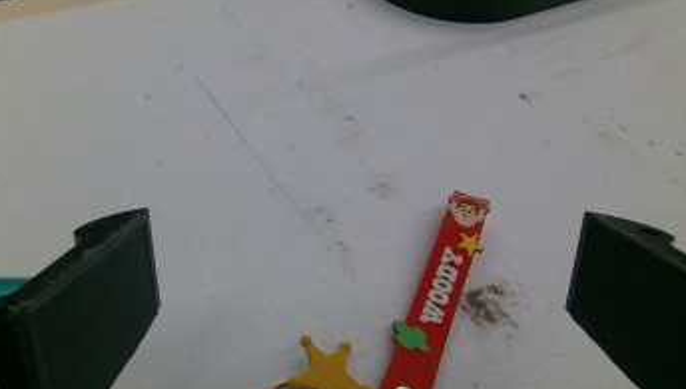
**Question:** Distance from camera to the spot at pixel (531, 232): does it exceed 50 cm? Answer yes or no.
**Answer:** No.

